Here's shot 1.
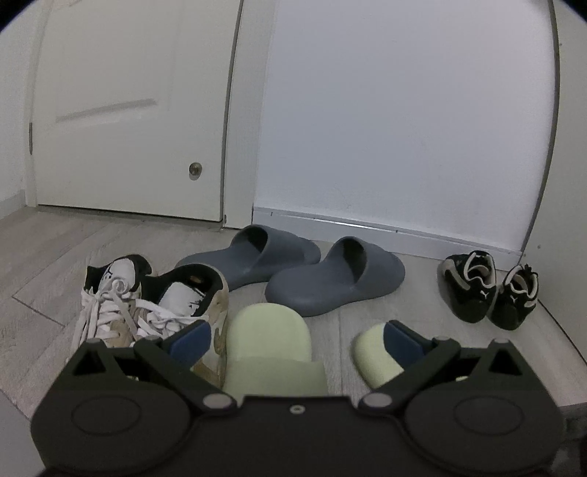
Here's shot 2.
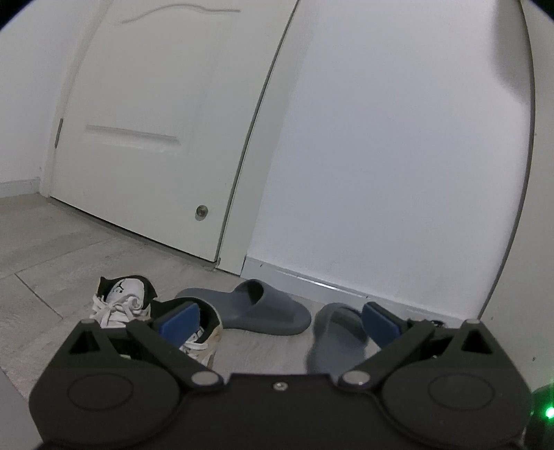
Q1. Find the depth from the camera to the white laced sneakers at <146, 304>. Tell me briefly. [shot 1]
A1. Its depth is about 221 millimetres.

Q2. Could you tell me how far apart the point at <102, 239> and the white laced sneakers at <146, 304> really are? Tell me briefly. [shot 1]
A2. About 405 millimetres.

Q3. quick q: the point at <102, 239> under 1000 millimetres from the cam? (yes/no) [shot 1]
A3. Yes

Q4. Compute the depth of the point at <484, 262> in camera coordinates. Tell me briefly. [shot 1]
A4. 428 millimetres, roughly.

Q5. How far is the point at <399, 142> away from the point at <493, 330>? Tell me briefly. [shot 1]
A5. They're about 412 millimetres apart.

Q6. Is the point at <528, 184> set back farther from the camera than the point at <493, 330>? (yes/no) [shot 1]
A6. Yes

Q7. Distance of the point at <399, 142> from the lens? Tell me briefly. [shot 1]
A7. The depth is 511 millimetres.

